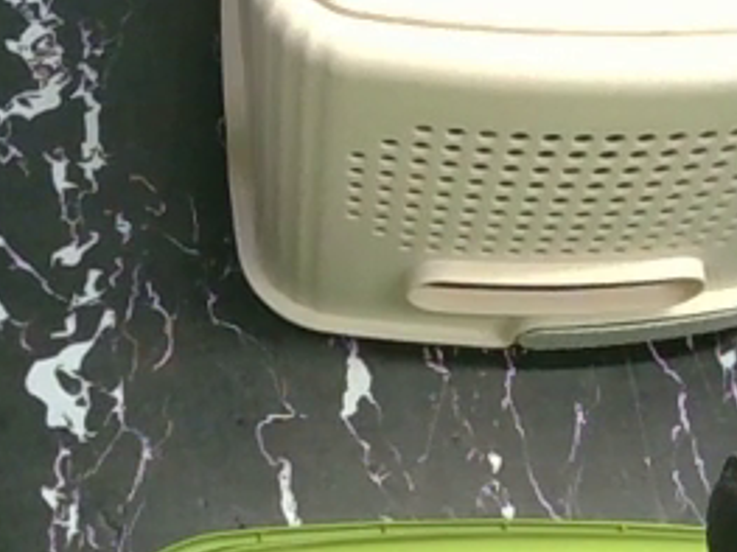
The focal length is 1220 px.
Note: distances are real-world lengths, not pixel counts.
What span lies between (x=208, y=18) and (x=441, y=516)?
26.4 cm

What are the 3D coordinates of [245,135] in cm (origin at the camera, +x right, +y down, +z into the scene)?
(-5.1, -5.8, 50.4)

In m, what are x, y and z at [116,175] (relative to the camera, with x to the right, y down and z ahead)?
(-0.114, -0.045, 0.551)

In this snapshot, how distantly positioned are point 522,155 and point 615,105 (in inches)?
1.50

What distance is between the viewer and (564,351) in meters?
0.550

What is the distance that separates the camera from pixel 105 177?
549 mm

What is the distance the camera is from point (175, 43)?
58.3cm

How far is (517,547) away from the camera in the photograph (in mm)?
434

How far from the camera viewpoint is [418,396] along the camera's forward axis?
531 millimetres

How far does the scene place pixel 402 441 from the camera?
0.522 metres

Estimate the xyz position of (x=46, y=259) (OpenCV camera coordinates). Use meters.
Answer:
(-0.141, -0.007, 0.530)

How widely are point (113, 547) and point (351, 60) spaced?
0.232 m

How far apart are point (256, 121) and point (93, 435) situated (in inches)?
6.25

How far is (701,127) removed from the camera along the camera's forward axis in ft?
1.306

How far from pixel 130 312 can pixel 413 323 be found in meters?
0.123

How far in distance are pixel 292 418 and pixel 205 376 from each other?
1.63 inches

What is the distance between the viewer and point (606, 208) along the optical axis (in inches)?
17.34

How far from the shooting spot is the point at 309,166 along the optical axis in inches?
16.65
